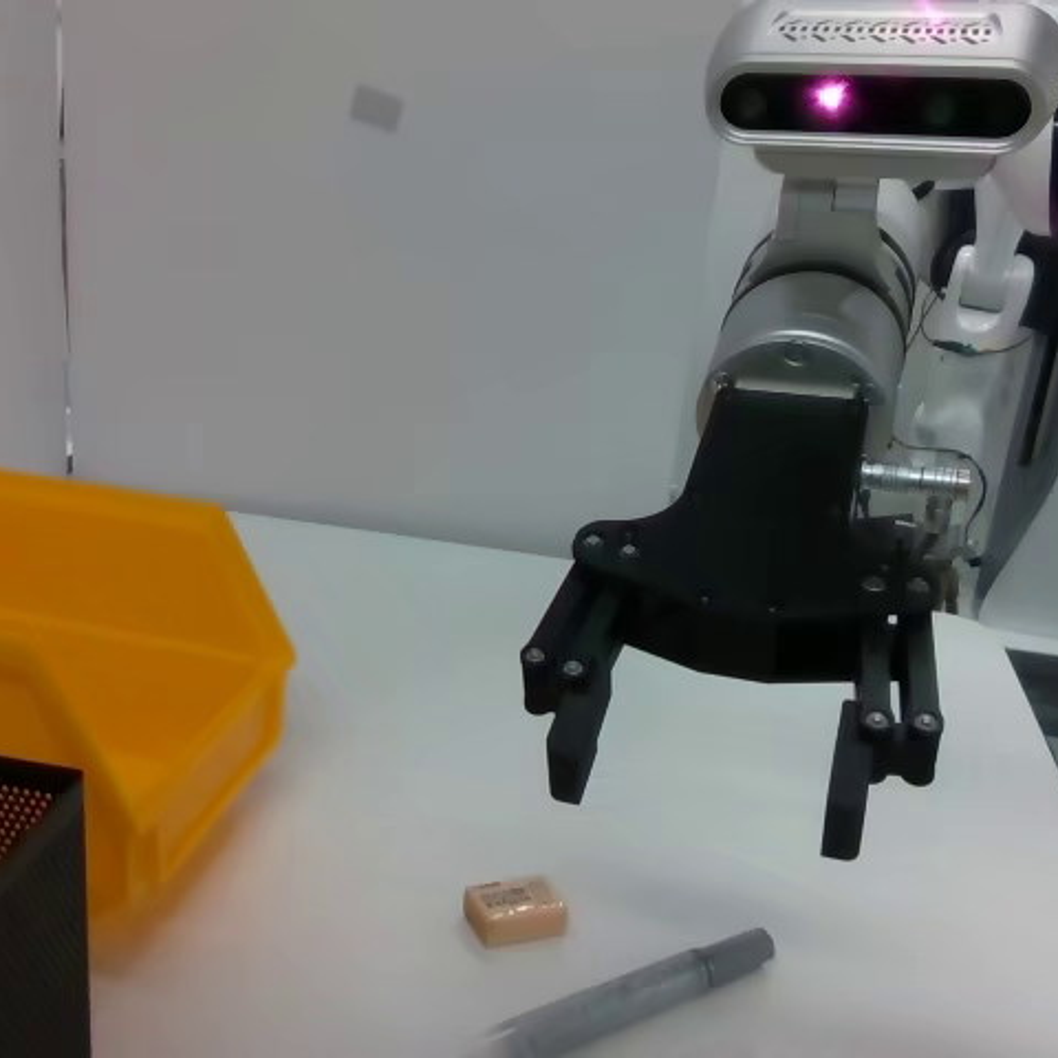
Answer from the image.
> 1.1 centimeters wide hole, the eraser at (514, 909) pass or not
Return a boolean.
false
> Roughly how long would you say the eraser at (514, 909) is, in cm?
3.6
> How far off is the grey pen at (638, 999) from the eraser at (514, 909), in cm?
5.6
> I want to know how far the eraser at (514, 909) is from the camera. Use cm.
48.2
